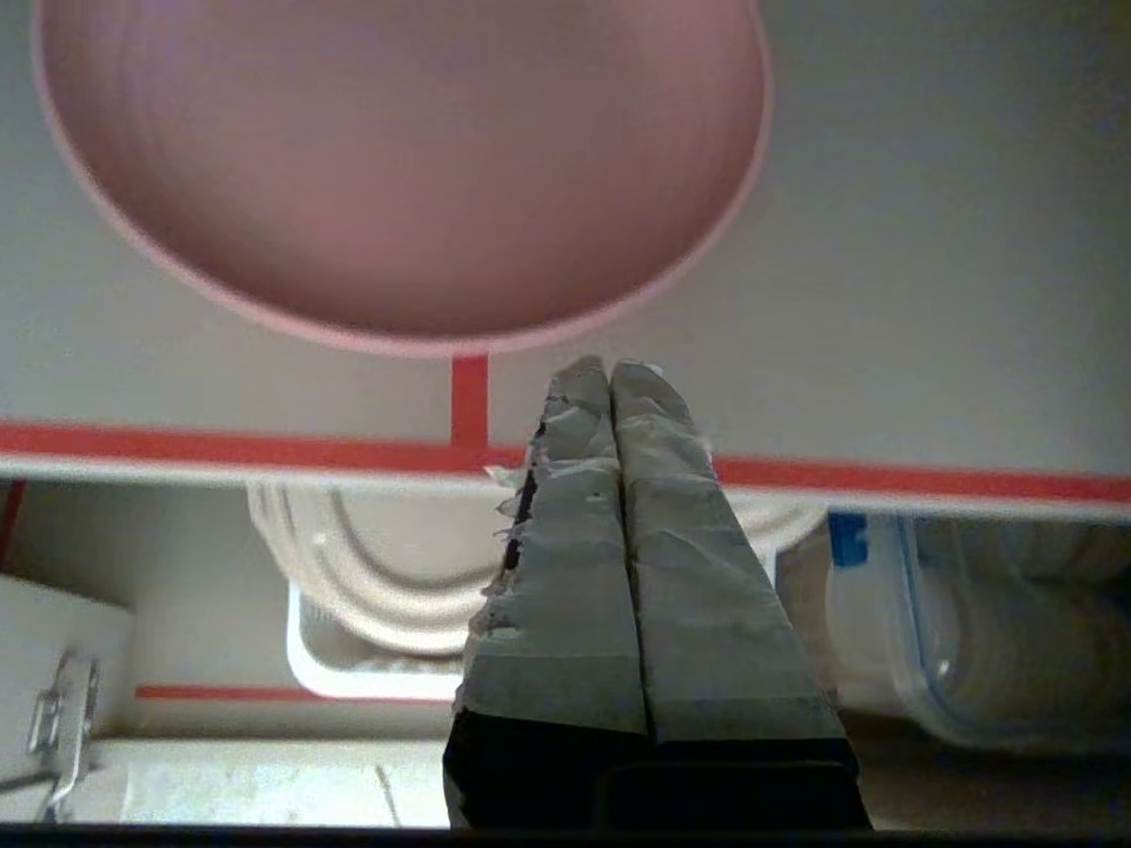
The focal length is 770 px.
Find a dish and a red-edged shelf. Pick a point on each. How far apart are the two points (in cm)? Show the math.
Dish: pixel (403, 166), depth ≈ 21.0 cm
Red-edged shelf: pixel (969, 481), depth ≈ 22.0 cm
Offset across the image ≈ 18.3 cm
Depth offset = 22.0 - 21.0 = 1.0 cm
Straight-line distance = sqrt(offset across the image^2 + depth offset^2) = sqrt(18.3^2 + 1.0^2) = 18.3 cm
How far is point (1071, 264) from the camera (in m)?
0.245
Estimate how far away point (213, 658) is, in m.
0.545
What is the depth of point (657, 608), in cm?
8.4
